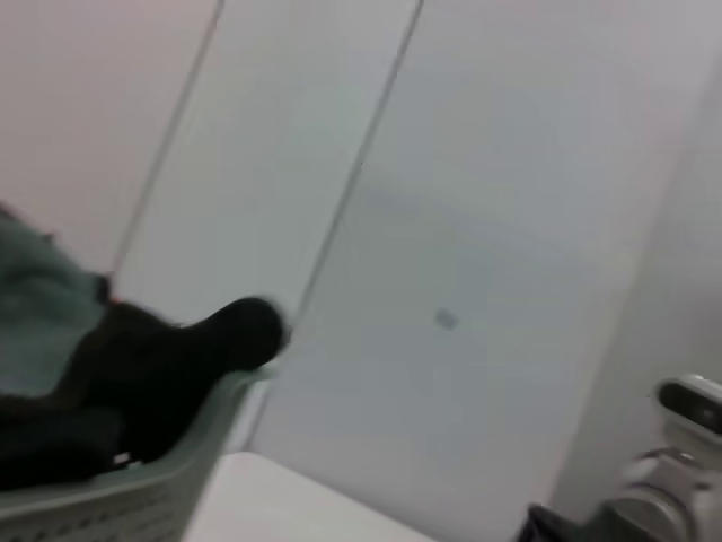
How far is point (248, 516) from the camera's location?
0.696m

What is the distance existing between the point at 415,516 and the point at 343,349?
0.233 m

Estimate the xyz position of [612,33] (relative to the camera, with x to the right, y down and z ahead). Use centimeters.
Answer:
(33.6, -31.4, 90.2)

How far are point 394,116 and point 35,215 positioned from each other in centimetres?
56.8

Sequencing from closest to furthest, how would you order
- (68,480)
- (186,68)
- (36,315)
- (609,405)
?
(68,480), (36,315), (186,68), (609,405)

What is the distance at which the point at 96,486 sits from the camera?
208 millimetres

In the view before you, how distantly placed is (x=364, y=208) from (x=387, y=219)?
3.5 cm

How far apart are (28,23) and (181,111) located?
16.0 cm

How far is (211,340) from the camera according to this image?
281 millimetres

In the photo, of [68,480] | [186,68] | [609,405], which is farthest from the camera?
[609,405]

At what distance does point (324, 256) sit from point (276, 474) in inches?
11.48

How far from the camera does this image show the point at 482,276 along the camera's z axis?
907 mm

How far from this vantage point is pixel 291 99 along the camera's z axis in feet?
2.383

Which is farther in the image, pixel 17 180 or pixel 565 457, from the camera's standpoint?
pixel 565 457

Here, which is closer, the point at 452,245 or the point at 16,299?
the point at 16,299

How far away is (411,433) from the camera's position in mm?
904

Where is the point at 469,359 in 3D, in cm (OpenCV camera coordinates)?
(15.2, 11.2, 90.0)

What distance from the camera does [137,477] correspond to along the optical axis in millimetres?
229

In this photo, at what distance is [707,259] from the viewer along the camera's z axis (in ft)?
4.309

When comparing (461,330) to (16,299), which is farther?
(461,330)

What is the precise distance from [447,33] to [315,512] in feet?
2.102

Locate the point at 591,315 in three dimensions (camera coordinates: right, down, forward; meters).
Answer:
(0.302, 0.052, 0.879)

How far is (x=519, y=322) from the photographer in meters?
0.893
